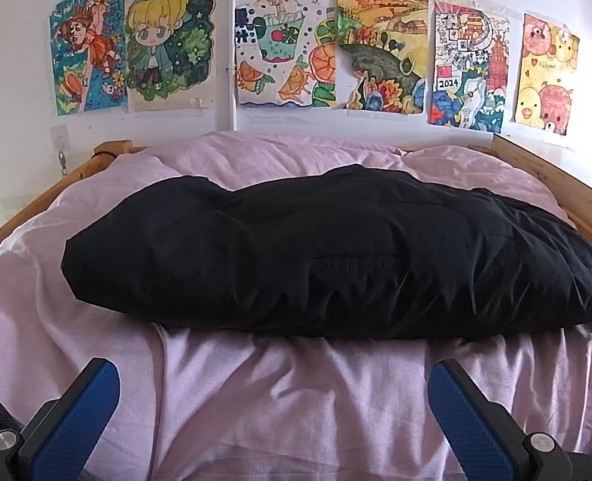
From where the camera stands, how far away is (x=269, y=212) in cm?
30.8

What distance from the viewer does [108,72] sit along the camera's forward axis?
0.806 meters

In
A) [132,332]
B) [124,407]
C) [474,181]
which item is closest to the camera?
[124,407]

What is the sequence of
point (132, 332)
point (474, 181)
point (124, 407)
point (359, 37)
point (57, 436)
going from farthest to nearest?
point (359, 37)
point (474, 181)
point (132, 332)
point (124, 407)
point (57, 436)

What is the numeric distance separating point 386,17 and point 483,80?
0.334 metres

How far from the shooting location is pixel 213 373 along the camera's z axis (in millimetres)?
264

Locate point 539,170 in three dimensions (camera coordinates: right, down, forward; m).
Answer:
(0.584, -0.172, 0.737)

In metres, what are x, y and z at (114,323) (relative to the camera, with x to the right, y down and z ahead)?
(-0.145, 0.066, 0.268)

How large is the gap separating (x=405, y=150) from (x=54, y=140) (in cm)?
99.4

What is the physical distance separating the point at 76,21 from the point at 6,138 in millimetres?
421

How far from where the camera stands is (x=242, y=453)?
22.5 cm

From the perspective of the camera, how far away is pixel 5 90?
770 mm

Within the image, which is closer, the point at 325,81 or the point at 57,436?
the point at 57,436

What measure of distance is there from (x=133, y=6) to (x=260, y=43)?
1.136 feet

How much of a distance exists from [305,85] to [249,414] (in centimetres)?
82.4

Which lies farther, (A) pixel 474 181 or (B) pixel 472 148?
(B) pixel 472 148

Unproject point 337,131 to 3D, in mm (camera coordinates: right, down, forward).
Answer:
(111, -287, 946)

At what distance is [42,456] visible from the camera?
0.056 m

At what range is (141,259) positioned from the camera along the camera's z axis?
0.240 m

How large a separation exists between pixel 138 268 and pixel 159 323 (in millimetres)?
42

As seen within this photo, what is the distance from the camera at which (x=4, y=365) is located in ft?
0.715

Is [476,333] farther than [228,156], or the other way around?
[228,156]

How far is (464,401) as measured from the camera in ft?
0.279
